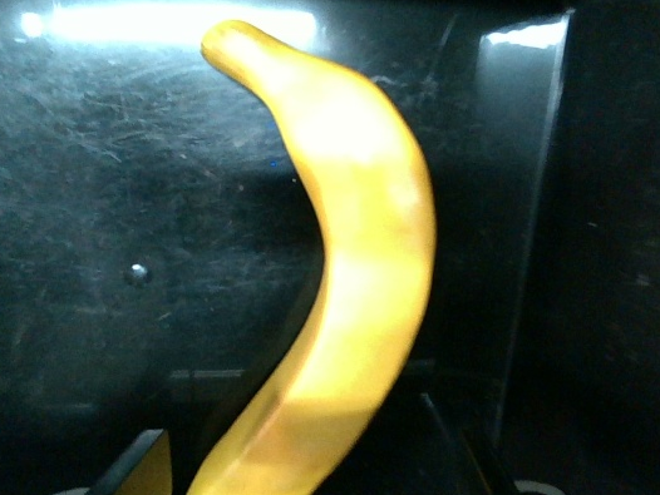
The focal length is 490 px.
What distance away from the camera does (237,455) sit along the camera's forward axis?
16.6 centimetres

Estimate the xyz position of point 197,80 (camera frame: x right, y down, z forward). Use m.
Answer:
(-0.044, -0.055, 0.163)

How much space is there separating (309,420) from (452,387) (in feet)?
0.239

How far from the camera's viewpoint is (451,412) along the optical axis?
20.5cm

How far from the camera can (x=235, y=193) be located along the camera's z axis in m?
0.175

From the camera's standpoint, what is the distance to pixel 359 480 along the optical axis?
0.698 ft

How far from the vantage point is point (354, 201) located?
0.144m

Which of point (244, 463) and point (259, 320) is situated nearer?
point (244, 463)

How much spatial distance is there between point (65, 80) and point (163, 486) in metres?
0.132

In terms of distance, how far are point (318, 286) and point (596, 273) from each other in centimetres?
9.6

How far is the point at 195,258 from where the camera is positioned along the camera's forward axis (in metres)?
0.180

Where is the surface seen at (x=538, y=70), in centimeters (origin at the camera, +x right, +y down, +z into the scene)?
(7.3, -6.2, 16.7)

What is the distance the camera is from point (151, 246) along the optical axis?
17.8 centimetres

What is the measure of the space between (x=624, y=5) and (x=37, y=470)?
0.266m

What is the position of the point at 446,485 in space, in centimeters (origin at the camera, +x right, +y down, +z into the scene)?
(5.3, 10.9, 21.7)

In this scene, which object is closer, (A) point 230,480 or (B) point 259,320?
(A) point 230,480

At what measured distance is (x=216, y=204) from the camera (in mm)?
175

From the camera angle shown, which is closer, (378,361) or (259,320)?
(378,361)

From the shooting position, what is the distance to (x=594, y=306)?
5.86 inches

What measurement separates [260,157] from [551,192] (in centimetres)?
10.4

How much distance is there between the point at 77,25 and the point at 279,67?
67 millimetres
